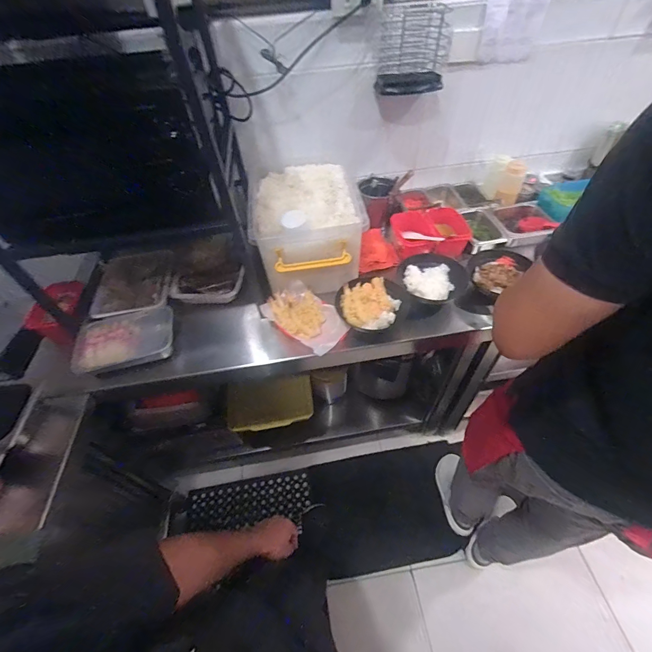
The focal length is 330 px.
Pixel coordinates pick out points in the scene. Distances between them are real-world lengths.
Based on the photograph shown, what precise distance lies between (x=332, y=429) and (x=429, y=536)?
1.839 ft

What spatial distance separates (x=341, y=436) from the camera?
140.6 cm

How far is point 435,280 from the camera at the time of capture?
0.91 metres

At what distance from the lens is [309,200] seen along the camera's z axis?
0.96 meters

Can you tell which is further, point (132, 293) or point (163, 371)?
point (132, 293)

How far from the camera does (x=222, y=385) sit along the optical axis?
3.737ft

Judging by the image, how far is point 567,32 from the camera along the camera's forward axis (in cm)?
89.4

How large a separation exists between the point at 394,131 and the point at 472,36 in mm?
284

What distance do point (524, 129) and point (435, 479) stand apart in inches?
51.35

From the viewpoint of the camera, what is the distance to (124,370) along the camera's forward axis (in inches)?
31.76

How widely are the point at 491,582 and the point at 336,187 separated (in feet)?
4.68

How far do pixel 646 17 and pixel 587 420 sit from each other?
3.678 ft

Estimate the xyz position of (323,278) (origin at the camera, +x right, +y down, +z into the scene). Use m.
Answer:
(-0.008, -0.130, 0.905)

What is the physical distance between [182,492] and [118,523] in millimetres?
221

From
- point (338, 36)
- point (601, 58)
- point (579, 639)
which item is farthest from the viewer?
point (579, 639)

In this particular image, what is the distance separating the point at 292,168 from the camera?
3.285 feet

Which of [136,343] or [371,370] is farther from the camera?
[371,370]

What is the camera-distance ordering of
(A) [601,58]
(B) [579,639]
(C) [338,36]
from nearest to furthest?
(C) [338,36] → (A) [601,58] → (B) [579,639]

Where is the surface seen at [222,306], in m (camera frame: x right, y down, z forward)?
(-0.298, -0.057, 0.959)

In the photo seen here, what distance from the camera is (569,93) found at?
3.215ft

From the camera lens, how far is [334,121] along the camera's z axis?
1004 millimetres

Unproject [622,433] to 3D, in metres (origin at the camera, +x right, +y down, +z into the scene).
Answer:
(0.443, 0.161, 0.498)

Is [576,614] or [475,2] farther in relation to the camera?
[576,614]
